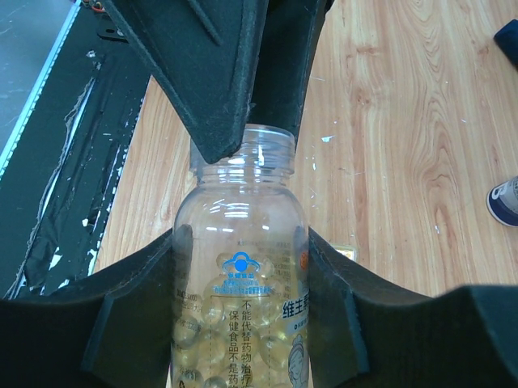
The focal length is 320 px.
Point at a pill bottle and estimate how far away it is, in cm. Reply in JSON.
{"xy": [241, 302], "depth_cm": 9.2}
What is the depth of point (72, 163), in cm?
33.7
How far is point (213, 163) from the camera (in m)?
0.103
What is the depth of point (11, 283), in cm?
28.4
